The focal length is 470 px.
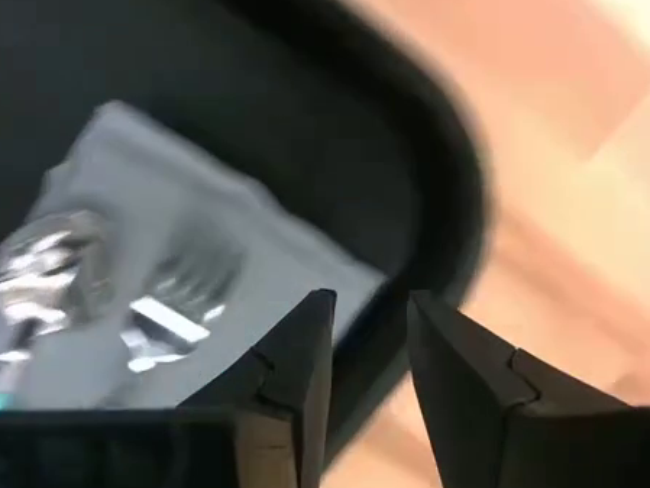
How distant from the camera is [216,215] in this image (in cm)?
17.7

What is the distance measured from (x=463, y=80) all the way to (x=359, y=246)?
7.2 centimetres

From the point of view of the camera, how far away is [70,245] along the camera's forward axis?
0.177 m

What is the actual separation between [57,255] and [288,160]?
0.310 ft

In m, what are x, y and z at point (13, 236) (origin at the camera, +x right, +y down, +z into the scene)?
(-0.119, -0.003, 0.180)

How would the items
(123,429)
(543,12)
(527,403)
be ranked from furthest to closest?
(543,12)
(527,403)
(123,429)

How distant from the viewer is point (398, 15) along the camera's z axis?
16.2cm

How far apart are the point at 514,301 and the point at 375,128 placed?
9.0 centimetres

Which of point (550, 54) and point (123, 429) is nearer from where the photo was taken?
point (123, 429)

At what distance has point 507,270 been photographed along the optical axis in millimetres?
187

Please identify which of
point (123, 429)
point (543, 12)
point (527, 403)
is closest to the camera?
point (123, 429)

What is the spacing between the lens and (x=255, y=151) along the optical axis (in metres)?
0.174

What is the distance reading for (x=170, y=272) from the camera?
0.594 ft

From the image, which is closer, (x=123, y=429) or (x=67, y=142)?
(x=123, y=429)

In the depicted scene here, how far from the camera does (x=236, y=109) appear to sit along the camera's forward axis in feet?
0.557

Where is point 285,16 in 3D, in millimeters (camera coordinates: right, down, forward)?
(-13, -78, 161)

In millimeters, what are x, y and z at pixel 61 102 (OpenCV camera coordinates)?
(-95, -51, 169)

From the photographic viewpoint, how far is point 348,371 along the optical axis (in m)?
0.188

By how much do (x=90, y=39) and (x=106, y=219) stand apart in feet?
0.208

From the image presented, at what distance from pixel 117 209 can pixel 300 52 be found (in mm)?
88

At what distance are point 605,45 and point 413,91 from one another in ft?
0.237

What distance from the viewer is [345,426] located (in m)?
0.187
